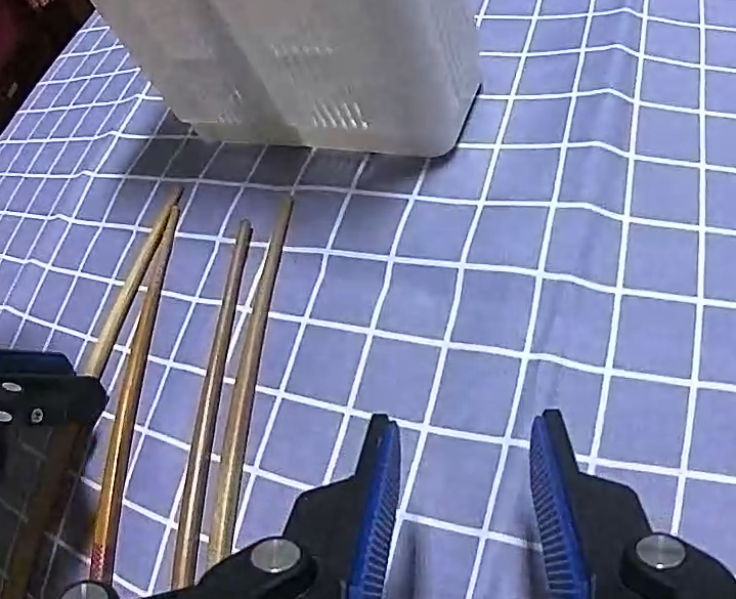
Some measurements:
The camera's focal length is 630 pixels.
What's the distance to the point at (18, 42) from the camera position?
around 48.4 inches

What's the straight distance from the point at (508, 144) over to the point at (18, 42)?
around 56.6 inches

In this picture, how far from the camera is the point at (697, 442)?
around 6.1 inches

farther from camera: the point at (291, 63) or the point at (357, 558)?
the point at (291, 63)

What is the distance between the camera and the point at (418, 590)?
around 6.5 inches

